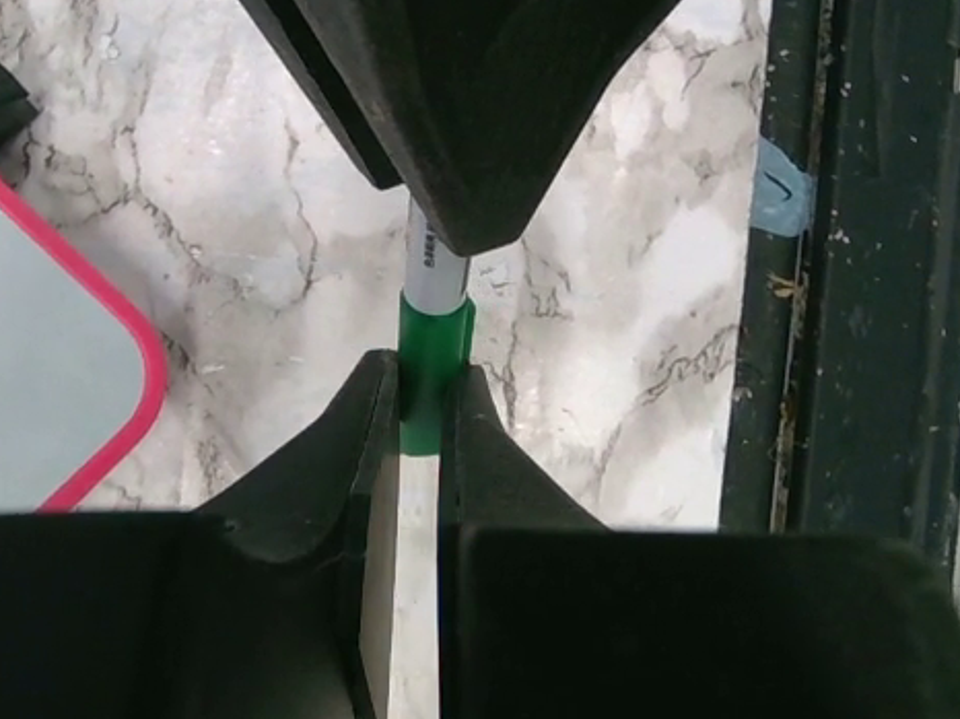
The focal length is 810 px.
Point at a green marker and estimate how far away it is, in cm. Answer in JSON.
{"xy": [435, 303], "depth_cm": 12.7}
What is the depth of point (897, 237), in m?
0.29
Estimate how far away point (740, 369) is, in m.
0.28
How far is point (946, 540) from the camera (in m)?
0.29
